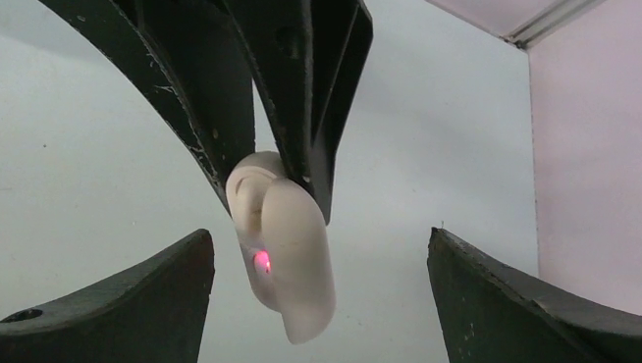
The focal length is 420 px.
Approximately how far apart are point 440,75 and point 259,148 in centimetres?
31.0

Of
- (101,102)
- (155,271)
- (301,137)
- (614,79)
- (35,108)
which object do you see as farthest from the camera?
(614,79)

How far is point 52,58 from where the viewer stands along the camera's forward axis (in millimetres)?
390

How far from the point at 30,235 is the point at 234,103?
29.2 cm

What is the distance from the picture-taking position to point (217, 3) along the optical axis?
14.1cm

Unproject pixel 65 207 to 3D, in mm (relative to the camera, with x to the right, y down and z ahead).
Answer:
(-220, 23, 361)

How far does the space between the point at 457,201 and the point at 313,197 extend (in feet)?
1.499

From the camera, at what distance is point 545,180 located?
0.633 metres

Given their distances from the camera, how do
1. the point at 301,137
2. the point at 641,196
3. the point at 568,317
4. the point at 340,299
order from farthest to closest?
the point at 641,196
the point at 340,299
the point at 301,137
the point at 568,317

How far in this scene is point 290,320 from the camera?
14.3cm

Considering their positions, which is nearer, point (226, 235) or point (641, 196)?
point (226, 235)

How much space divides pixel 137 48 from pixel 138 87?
15mm

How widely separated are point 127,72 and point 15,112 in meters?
0.320

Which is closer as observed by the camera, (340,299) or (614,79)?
(340,299)

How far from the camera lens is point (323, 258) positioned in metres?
0.138

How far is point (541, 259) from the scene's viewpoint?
0.601 metres

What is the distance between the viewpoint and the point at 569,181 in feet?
1.954

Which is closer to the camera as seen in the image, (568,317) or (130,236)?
(568,317)

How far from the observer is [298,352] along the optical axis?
1.361 ft

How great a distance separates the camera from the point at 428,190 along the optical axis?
0.545 m

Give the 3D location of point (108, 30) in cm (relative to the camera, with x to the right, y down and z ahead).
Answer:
(-5.5, -3.9, 11.0)

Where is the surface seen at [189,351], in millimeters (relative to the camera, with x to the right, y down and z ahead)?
(-38, 49, 120)

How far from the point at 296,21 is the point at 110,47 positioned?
0.177 ft
